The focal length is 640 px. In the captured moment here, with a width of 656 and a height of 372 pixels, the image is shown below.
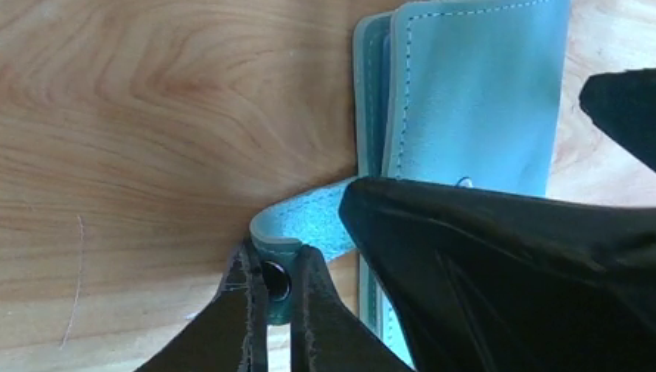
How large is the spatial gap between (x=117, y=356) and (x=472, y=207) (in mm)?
82

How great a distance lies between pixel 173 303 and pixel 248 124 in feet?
0.14

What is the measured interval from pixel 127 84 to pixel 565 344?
87 mm

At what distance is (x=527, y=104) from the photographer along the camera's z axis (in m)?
0.17

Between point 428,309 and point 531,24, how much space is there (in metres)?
0.08

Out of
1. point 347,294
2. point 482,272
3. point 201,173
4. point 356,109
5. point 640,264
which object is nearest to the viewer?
point 640,264

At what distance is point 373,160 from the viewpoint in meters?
0.16

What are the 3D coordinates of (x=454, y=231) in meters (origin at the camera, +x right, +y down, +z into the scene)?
(0.021, 0.008, 0.111)

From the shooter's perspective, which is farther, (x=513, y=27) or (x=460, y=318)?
(x=513, y=27)

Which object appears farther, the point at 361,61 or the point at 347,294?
the point at 347,294

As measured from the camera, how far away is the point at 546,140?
189 mm

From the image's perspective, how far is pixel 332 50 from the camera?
0.15 meters

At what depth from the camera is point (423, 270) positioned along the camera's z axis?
0.406ft

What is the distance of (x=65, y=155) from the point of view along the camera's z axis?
11.5 cm

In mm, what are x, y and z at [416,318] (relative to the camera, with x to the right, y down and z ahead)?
(18, 27, 131)

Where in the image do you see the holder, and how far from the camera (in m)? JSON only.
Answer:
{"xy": [475, 89], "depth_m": 0.159}

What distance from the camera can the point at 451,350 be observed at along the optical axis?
0.12 meters

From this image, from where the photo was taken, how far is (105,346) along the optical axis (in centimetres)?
13.4
